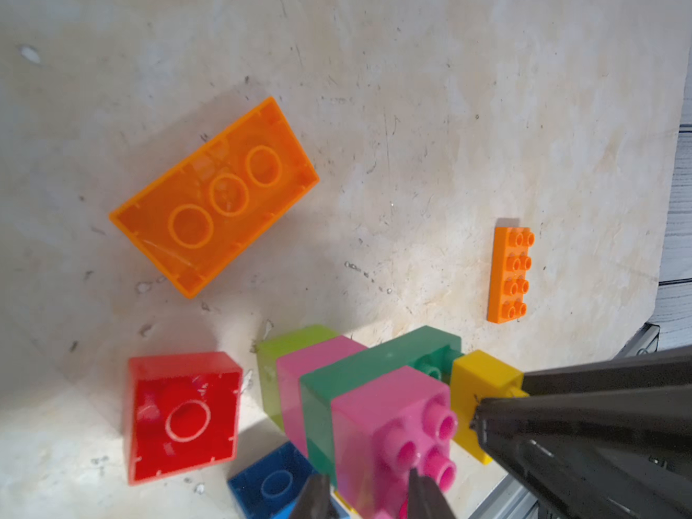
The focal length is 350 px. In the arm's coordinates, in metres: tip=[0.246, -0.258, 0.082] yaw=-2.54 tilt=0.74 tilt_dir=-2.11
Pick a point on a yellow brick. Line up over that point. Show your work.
Yellow brick: pixel (481, 376)
Where the gripper would land: (360, 486)
Error right in the image ≈ 0.049 m
Error up in the image ≈ 0.018 m
Image right, in the arm's axes = (cos(yaw), sin(yaw)) = (cos(-2.54), sin(-2.54)) = (-0.824, -0.566)
Image up, in the arm's axes = (-sin(yaw), cos(yaw)) = (0.566, -0.824)
Move = error right × image right + error up × image up = 0.049 × (-0.824, -0.566) + 0.018 × (0.566, -0.824) = (-0.030, -0.043) m
New position = tip + move = (0.246, -0.258) + (-0.030, -0.043) = (0.216, -0.301) m
Distance to move = √((-0.030)² + (-0.043)²) = 0.052 m
Lined up already (within 0.02 m)? 0.052 ≥ 0.02, so no
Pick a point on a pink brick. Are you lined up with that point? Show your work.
Pink brick: pixel (394, 419)
Where the gripper would land: (360, 486)
Error right in the image ≈ 0.006 m
Error up in the image ≈ 0.020 m
Image right, in the arm's axes = (cos(yaw), sin(yaw)) = (cos(-2.54), sin(-2.54)) = (-0.824, -0.566)
Image up, in the arm's axes = (-sin(yaw), cos(yaw)) = (0.566, -0.824)
Move = error right × image right + error up × image up = 0.006 × (-0.824, -0.566) + 0.020 × (0.566, -0.824) = (0.006, -0.020) m
New position = tip + move = (0.246, -0.258) + (0.006, -0.020) = (0.252, -0.278) m
Distance to move = √(0.006² + (-0.020)²) = 0.021 m
Lined up (within 0.02 m)? 0.021 ≥ 0.02, so no
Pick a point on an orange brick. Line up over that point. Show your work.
Orange brick: pixel (199, 215)
Where the gripper would land: (360, 486)
Error right in the image ≈ -0.020 m
Error up in the image ≈ 0.068 m
Image right, in the arm's axes = (cos(yaw), sin(yaw)) = (cos(-2.54), sin(-2.54)) = (-0.824, -0.566)
Image up, in the arm's axes = (-sin(yaw), cos(yaw)) = (0.566, -0.824)
Move = error right × image right + error up × image up = -0.020 × (-0.824, -0.566) + 0.068 × (0.566, -0.824) = (0.055, -0.045) m
New position = tip + move = (0.246, -0.258) + (0.055, -0.045) = (0.301, -0.303) m
Distance to move = √(0.055² + (-0.045)²) = 0.071 m
Lined up already (within 0.02 m)? 0.071 ≥ 0.02, so no
